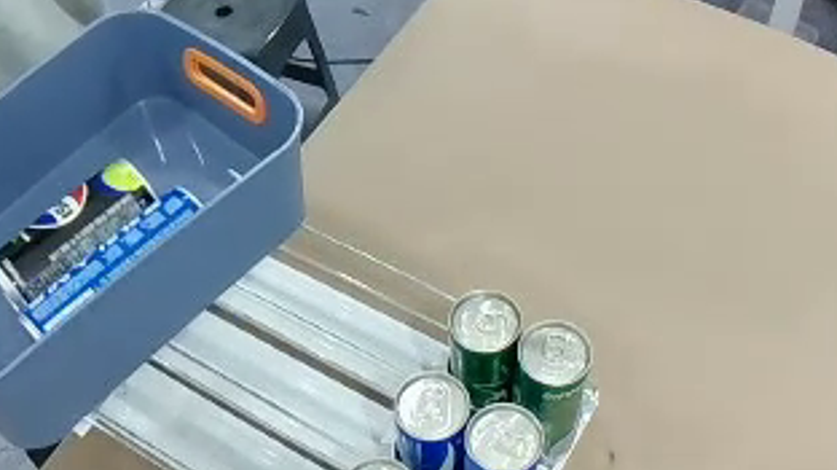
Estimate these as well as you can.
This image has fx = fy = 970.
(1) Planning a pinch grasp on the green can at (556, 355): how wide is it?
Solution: around 0.048 m
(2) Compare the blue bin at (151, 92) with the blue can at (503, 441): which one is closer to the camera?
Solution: the blue can
